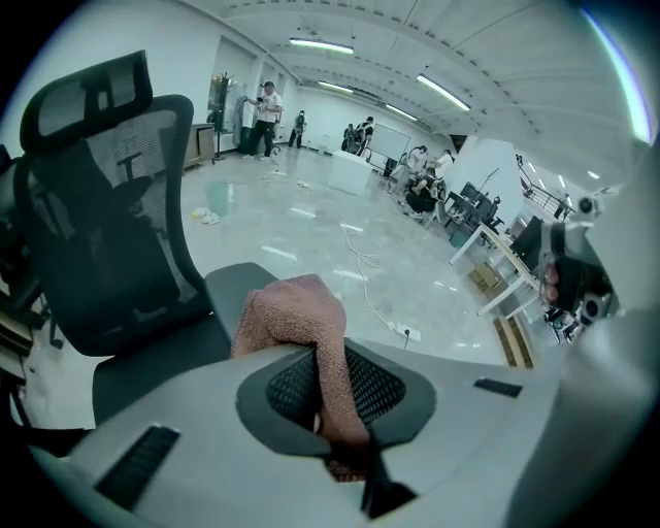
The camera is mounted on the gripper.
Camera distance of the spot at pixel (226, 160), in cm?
251.3
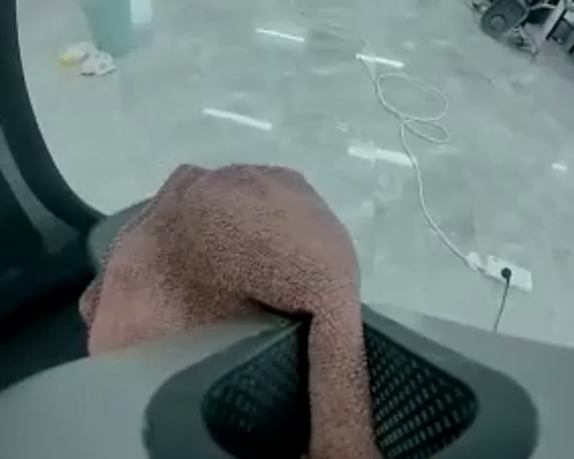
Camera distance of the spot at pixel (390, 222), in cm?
101.8
